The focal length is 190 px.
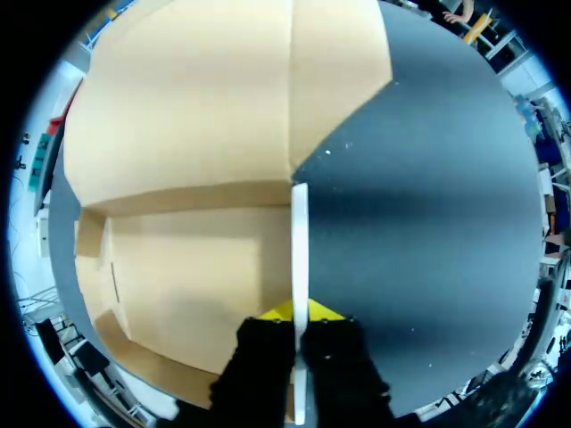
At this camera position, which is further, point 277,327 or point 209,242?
point 209,242

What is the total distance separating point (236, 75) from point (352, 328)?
20.0cm

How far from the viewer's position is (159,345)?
0.379 ft

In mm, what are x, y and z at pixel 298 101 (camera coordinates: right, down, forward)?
(0, -95, 115)

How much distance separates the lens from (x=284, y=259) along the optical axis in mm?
113

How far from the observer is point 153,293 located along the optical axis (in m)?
0.116

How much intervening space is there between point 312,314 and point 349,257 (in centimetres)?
4.7

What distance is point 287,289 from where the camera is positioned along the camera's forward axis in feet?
0.371

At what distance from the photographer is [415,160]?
0.113 meters

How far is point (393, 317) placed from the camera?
0.113 metres

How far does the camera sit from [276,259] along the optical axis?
0.113 meters

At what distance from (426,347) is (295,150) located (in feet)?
0.643

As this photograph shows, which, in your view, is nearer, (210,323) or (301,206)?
(301,206)

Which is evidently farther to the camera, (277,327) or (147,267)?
(147,267)

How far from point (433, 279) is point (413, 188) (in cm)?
7.1

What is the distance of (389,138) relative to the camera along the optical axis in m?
0.114

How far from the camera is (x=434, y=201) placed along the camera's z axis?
11.3 cm

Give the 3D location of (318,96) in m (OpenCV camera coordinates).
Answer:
(0.015, -0.100, 0.115)

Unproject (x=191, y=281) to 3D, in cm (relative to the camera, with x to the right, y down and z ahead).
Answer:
(-7.7, 3.8, 11.5)

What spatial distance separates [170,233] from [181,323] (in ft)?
0.239

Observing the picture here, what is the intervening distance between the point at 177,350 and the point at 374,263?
7.10 inches
